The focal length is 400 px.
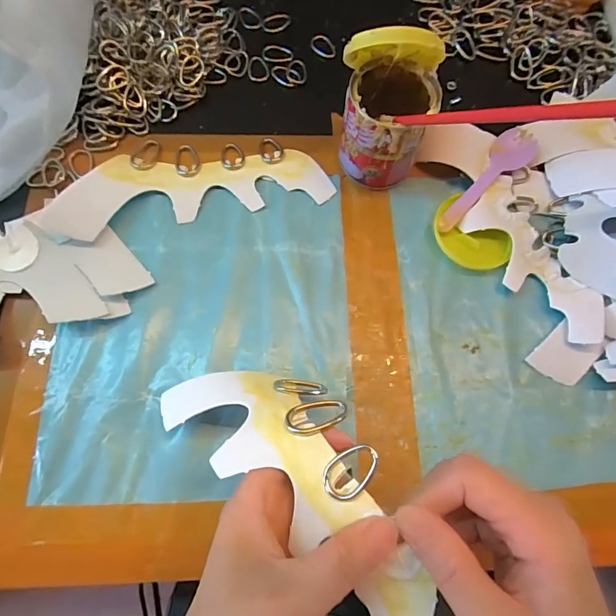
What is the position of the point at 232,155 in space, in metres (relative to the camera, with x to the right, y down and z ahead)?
(-0.064, -0.128, 0.341)

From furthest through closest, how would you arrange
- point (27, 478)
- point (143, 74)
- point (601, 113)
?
point (143, 74), point (27, 478), point (601, 113)

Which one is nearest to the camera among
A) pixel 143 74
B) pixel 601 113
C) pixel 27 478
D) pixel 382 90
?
pixel 601 113

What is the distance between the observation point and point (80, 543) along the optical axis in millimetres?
252

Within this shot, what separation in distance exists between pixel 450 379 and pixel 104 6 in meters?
0.429

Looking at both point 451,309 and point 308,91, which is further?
point 308,91

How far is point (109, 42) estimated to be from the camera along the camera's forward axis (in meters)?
0.343

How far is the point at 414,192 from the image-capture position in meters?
0.337

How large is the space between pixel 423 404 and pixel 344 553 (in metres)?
0.138

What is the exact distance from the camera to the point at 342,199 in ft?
1.093

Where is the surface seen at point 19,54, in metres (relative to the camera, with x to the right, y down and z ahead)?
(-0.204, -0.179, 0.285)

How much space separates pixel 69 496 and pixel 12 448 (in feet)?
0.170

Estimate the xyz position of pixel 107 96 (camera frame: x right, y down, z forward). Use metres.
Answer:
(-0.169, -0.179, 0.341)

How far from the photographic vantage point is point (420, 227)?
32.7 cm

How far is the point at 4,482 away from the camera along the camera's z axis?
0.859ft

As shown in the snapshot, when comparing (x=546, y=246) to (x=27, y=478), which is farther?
(x=546, y=246)

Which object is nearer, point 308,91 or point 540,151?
point 540,151

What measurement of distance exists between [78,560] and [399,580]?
0.198m

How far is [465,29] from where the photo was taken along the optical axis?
0.391 meters

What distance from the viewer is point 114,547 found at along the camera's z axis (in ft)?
0.827

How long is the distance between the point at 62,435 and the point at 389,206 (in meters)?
0.294

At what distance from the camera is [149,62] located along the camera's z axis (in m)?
0.351

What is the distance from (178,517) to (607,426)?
0.295 meters
